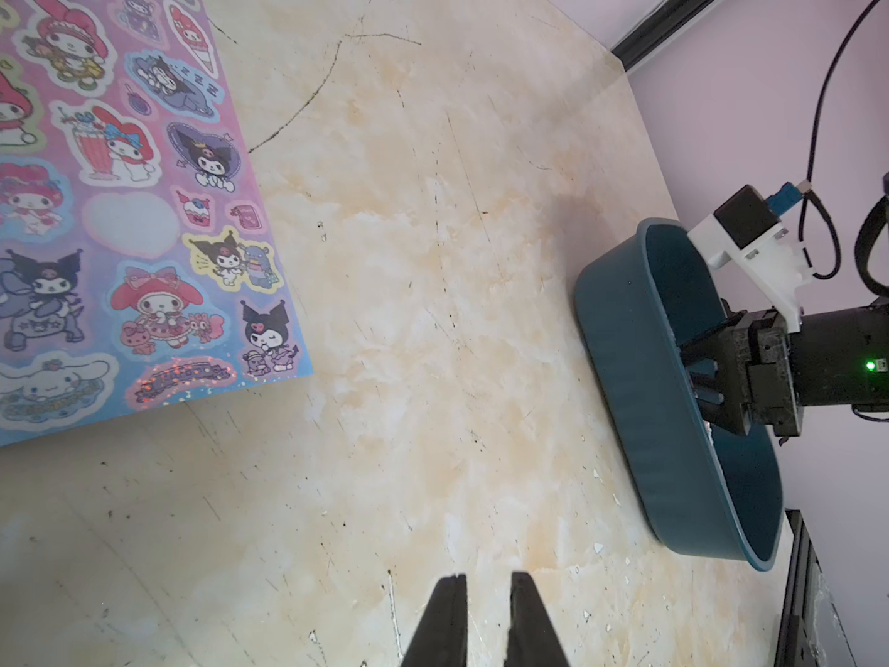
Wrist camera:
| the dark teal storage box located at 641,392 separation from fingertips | 22.9 centimetres. |
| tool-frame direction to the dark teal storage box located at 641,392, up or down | Down. |
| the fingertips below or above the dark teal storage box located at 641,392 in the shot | Below. |
